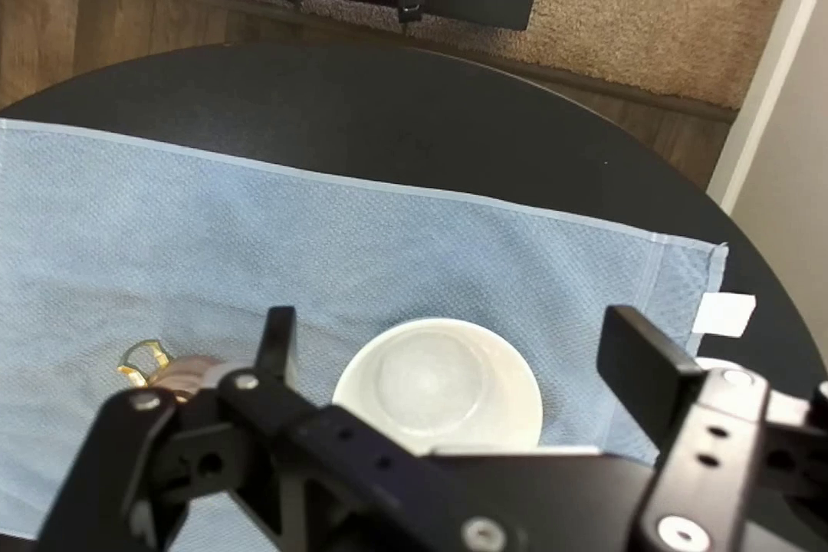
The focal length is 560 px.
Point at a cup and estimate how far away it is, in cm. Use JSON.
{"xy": [190, 369], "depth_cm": 48.0}
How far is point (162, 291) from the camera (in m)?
0.489
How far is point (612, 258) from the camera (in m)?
0.464
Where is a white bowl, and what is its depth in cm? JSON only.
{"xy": [432, 383], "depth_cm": 48.2}
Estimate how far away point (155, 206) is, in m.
0.471
